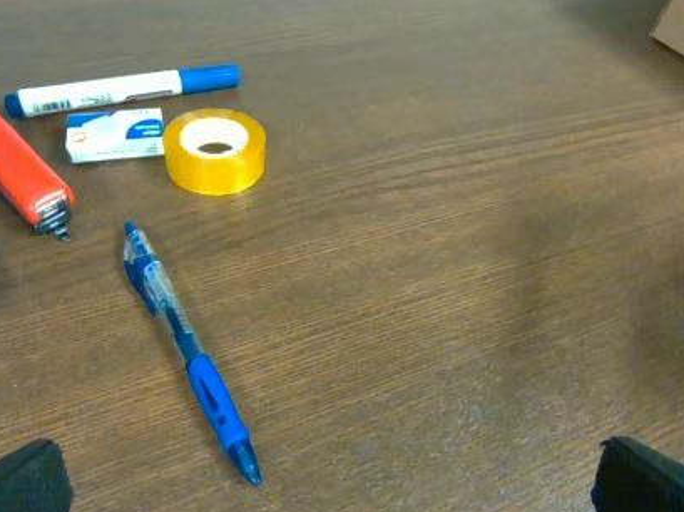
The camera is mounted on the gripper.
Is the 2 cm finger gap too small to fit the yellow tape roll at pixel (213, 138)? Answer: Yes.
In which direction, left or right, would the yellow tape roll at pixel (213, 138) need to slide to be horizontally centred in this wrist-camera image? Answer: Right.
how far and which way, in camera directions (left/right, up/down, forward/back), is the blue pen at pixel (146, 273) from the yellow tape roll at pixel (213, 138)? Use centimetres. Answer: 1.8 cm to the left, then 7.7 cm down, then 5.7 cm back.
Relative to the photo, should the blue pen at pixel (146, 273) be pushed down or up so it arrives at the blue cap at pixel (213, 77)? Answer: Up.
